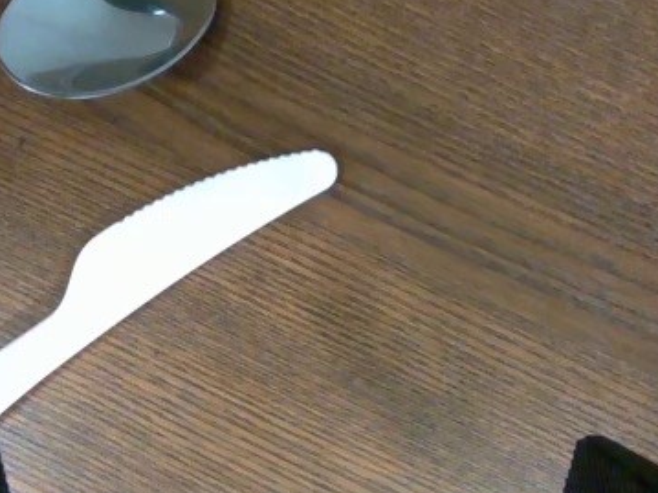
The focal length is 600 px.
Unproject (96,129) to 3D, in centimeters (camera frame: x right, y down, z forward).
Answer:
(-6.5, -3.3, 16.2)

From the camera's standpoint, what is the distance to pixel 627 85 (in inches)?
6.72

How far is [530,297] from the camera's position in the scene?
0.164 meters

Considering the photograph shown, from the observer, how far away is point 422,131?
167 mm

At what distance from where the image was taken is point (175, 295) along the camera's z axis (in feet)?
0.522

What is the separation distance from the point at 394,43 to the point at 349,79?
0.017 meters

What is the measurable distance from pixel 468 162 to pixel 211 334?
0.084 meters

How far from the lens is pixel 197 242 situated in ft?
0.520

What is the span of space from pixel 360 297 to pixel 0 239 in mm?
100

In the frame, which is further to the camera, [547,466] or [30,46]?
[547,466]

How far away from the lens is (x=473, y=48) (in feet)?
0.556

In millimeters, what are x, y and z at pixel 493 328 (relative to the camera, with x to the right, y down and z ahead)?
(44, 22, 163)

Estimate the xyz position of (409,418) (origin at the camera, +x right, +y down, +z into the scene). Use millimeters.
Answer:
(21, 46, 160)

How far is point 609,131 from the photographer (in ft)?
0.556

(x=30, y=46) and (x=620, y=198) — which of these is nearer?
(x=30, y=46)

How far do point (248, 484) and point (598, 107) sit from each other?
0.462 ft

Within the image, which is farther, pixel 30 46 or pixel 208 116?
pixel 208 116

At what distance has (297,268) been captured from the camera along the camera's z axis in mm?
162

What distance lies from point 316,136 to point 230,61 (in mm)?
32

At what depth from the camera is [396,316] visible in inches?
6.37

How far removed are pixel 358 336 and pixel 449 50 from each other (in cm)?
8.3
